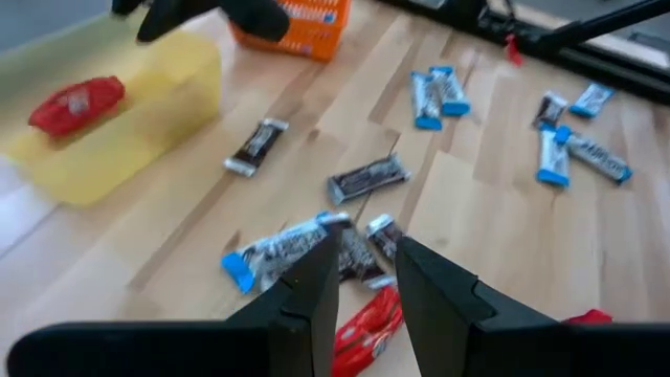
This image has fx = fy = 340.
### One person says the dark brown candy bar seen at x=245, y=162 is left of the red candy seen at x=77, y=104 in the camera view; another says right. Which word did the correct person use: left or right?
right

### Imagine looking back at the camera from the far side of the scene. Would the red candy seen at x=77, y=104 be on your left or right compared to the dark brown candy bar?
right

